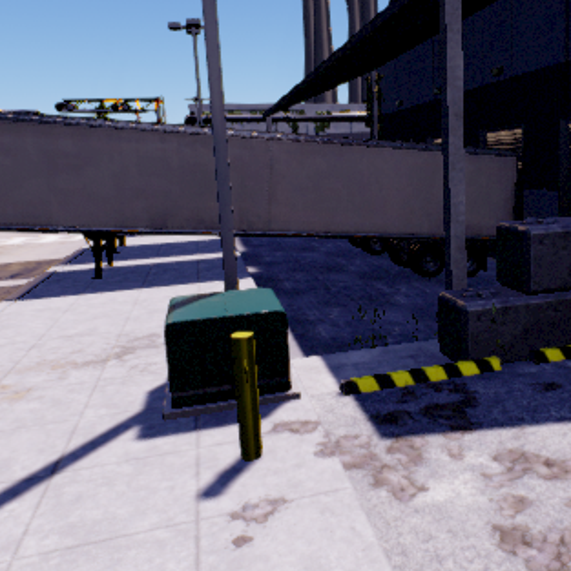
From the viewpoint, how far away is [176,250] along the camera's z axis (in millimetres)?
20859

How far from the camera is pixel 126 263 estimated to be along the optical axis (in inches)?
735

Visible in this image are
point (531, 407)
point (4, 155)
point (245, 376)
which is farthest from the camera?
point (4, 155)

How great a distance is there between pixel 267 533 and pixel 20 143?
13.3 metres

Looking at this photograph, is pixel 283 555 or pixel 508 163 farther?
pixel 508 163

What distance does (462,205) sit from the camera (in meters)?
8.50

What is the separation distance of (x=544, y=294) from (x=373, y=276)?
10027 millimetres

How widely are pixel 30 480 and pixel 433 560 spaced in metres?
3.70

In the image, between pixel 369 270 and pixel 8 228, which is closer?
pixel 8 228

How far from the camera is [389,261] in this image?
2084 cm

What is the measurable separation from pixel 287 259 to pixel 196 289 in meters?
7.63

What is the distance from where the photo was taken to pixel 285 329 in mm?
6933

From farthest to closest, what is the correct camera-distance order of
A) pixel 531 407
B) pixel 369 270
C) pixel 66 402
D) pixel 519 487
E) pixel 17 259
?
1. pixel 17 259
2. pixel 369 270
3. pixel 66 402
4. pixel 531 407
5. pixel 519 487

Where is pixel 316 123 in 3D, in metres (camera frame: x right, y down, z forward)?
(4.46, -21.82, 77.62)

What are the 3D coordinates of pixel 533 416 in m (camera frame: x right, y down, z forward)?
(2.76, 1.46, 6.17)

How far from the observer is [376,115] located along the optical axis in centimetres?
3135

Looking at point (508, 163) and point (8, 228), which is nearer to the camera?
point (8, 228)

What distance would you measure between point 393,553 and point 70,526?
2.52 m

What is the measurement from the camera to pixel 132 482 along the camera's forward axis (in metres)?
5.63

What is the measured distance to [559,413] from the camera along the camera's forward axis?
20.3ft

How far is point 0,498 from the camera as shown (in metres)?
5.66

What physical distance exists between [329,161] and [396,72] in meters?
13.9

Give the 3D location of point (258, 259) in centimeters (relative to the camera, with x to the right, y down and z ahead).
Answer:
(-82, -95, 2130)
